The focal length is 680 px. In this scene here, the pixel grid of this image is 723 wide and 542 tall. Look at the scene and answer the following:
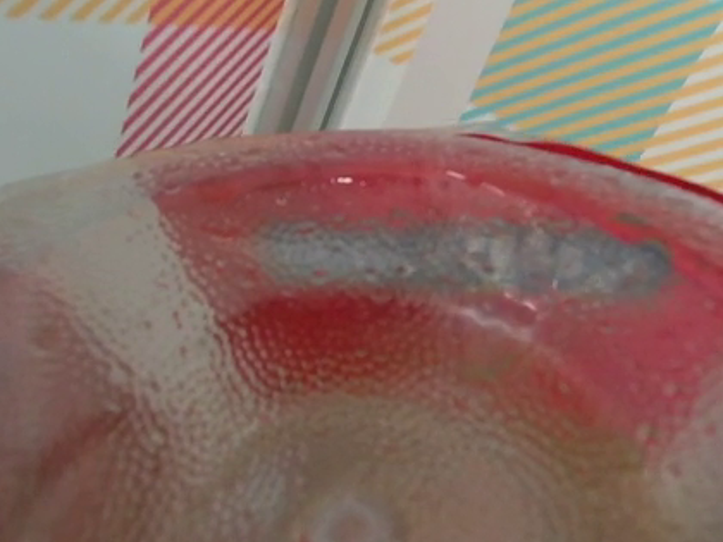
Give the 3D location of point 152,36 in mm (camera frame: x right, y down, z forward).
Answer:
(-84, -94, 267)

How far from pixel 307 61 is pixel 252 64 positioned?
0.03 m

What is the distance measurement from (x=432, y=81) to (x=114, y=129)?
160 mm

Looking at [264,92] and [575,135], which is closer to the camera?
[575,135]

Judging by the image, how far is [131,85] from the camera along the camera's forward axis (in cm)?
27.2

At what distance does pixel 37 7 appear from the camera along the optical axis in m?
0.22

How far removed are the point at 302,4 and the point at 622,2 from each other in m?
0.15

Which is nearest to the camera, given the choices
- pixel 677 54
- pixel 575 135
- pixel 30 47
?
pixel 30 47

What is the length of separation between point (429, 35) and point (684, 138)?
0.13 metres

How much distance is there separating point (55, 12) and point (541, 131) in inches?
8.62

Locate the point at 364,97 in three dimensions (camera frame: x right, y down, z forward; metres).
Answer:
(0.002, -0.096, 0.367)

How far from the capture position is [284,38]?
1.111ft

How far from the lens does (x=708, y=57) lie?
285mm

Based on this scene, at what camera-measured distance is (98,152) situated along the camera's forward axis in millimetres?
279

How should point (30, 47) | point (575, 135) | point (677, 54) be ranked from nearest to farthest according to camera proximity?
point (30, 47) → point (677, 54) → point (575, 135)

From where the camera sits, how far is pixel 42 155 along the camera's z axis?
254mm

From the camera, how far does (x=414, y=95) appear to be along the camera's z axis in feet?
1.16

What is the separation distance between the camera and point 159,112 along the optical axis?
0.971 feet

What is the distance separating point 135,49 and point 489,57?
16.8cm

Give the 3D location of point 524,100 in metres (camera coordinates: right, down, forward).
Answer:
(0.080, -0.084, 0.328)

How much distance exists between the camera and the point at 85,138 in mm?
268

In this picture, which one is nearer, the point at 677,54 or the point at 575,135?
the point at 677,54
